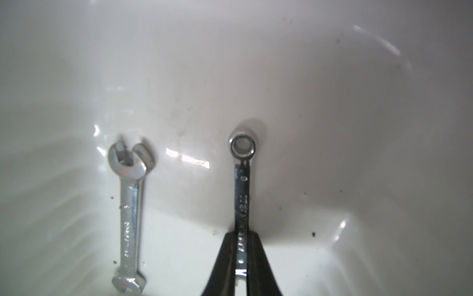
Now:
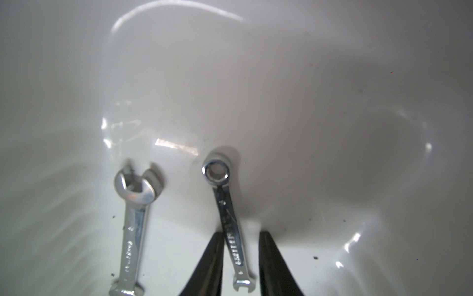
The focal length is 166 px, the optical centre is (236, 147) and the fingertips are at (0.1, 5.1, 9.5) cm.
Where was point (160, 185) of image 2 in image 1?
[151, 160]
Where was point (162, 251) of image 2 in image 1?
[159, 235]
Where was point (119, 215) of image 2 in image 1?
[115, 195]
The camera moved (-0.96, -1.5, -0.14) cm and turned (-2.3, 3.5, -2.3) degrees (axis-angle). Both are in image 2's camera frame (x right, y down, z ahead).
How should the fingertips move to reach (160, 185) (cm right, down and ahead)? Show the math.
In image 1: (151, 160)
Lens distortion: small
Corrected for the turn = (151, 160) rotated by (2.3, -3.5, 2.3) degrees = (138, 150)
Shift in y = 150 − 185 = -35 px
Pixels from centre = 150 − 147 = 3 px
Depth = (focal length × move down − pixels from centre × move ahead) ÷ shift = (166 × (-1.5) − 3 × (-0.14)) ÷ (-35) = (-249 − (-0.42)) ÷ (-35) = -248.58 ÷ (-35) = 7.1 cm
Right of the camera = (x − centre x) × depth ÷ focal length = (160 − 236) × 7.1 ÷ 166 = -3.3 cm
Down from the camera = (y − centre y) × depth ÷ focal length = (185 − 147) × 7.1 ÷ 166 = 1.6 cm
From the fingertips = (right, down, depth) − fingertips = (-3.3, 1.6, 7.1) − (0.1, 5.1, 9.5) = (-3.4, -3.5, -2.4) cm
Is that point where the fingertips would close? no
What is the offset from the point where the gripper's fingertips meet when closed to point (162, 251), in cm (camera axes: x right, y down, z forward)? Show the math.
In image 1: (159, 235)
Lens distortion: small
Corrected for the turn = (159, 235) rotated by (2.3, -3.5, 2.3) degrees = (145, 226)
Shift in y = 226 − 251 = -25 px
Pixels from centre = 226 − 147 = 79 px
Depth = (focal length × move down − pixels from centre × move ahead) ÷ shift = (166 × (-1.5) − 79 × (-0.14)) ÷ (-25) = (-249 − (-11.06)) ÷ (-25) = -237.94 ÷ (-25) = 9.5 cm
Right of the camera ≈ -4.3 cm
Down from the camera ≈ 5.6 cm
From the fingertips = (right, down, depth) − fingertips = (-4.3, 5.6, 9.5) − (0.1, 5.1, 9.5) = (-4.4, 0.5, 0.0) cm
Is that point where the fingertips would close? maybe
